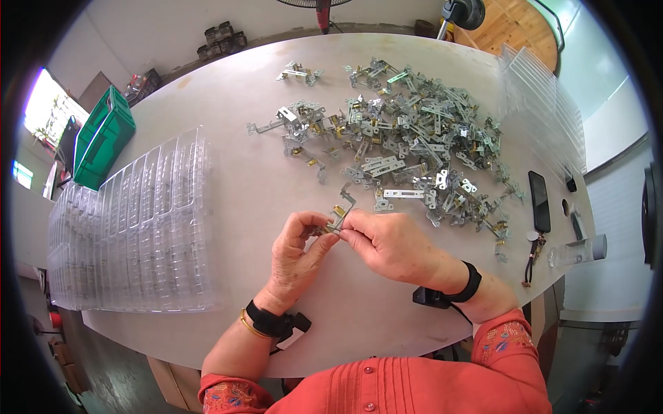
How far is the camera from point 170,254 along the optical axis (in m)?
0.301

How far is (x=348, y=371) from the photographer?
0.235 m

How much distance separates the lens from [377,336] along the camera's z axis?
1.076 feet

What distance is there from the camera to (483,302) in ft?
0.794

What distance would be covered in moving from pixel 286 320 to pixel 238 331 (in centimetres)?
8.0

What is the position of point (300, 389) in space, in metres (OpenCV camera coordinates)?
(-0.046, 0.232, 0.209)

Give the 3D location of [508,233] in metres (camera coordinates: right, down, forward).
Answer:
(0.364, 0.039, 0.336)

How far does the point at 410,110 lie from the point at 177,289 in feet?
1.775

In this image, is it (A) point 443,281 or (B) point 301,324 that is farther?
(B) point 301,324

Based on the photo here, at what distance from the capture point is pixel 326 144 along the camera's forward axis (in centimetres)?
40.2

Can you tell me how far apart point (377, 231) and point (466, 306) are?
20.1cm

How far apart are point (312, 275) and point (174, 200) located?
0.299m

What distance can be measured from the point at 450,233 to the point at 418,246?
0.174m

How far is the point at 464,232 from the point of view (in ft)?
1.197

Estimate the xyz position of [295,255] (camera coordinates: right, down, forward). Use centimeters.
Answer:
(-5.4, 5.5, 28.0)

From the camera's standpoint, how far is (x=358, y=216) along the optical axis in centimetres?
26.4

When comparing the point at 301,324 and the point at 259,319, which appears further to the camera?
the point at 301,324

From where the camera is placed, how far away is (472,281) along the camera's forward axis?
0.241m

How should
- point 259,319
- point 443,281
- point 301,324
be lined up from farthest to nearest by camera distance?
point 301,324 > point 259,319 > point 443,281

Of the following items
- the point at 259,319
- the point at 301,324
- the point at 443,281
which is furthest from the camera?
the point at 301,324

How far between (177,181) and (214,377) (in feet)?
1.176

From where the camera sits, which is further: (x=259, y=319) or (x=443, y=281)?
(x=259, y=319)

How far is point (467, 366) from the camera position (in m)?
0.193
